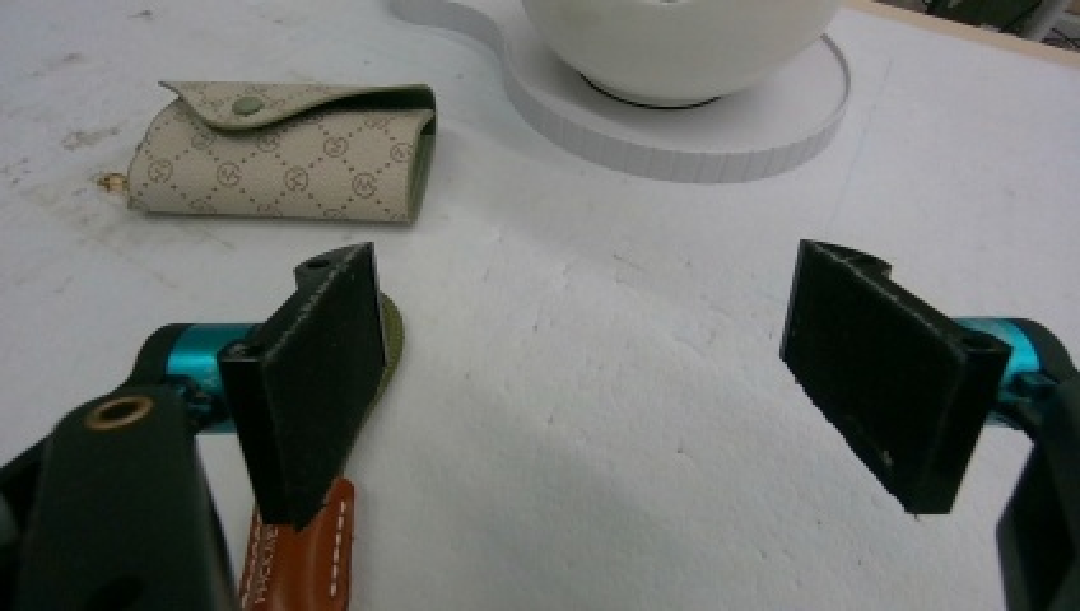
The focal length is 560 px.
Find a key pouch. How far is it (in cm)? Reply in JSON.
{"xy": [301, 151], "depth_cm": 19.3}
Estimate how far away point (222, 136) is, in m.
0.19
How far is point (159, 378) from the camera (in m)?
0.08
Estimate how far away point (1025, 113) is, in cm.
27.3
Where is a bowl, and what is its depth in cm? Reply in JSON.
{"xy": [668, 54], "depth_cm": 19.9}
